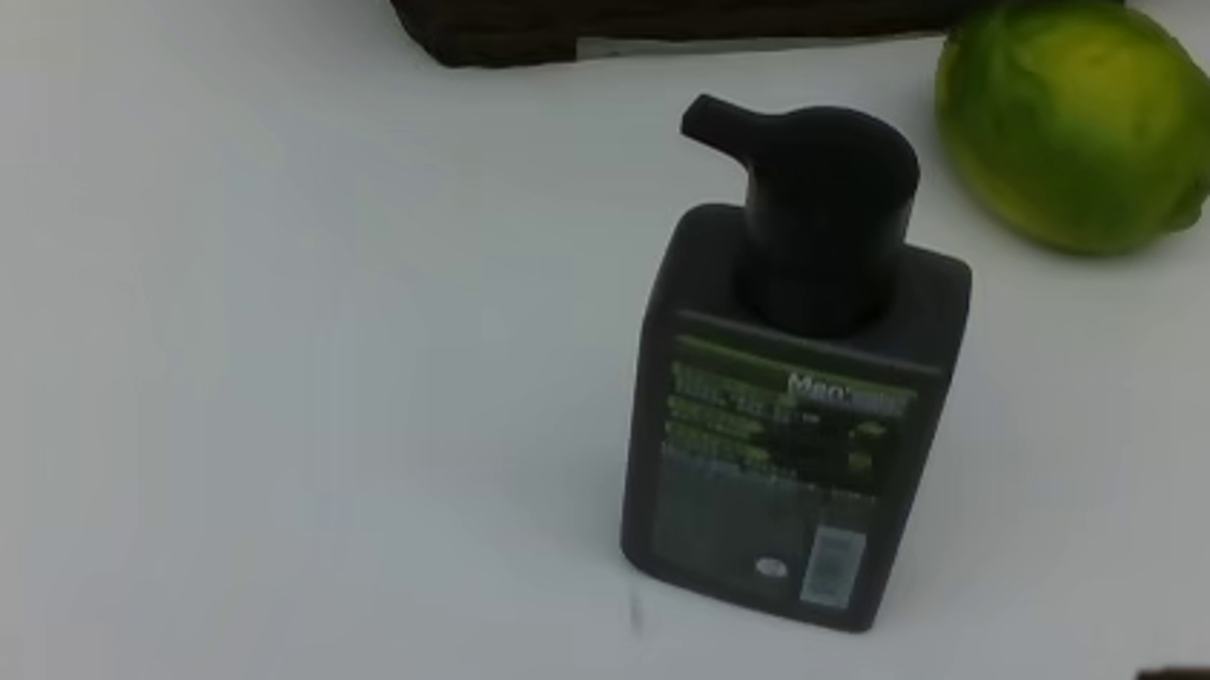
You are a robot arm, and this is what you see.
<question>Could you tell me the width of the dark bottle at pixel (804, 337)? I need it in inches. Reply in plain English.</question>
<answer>To grasp the dark bottle at pixel (804, 337), the gripper must open about 2.4 inches.</answer>
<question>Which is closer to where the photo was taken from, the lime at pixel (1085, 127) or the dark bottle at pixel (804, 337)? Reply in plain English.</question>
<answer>Checking the lime at pixel (1085, 127) against the dark bottle at pixel (804, 337), the one with less depth is the dark bottle.</answer>
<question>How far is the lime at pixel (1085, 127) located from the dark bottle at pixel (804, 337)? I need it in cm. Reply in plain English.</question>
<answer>From the lime at pixel (1085, 127) to the dark bottle at pixel (804, 337) it is 15.7 centimetres.</answer>
